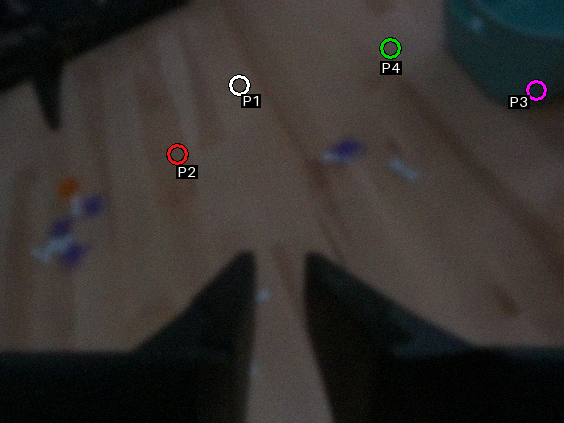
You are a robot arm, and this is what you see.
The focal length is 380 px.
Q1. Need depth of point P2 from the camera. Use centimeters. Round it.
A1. 38 cm

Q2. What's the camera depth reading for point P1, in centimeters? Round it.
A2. 41 cm

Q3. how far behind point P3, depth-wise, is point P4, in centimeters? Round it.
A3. 9 cm

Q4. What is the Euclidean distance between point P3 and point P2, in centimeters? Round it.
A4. 31 cm

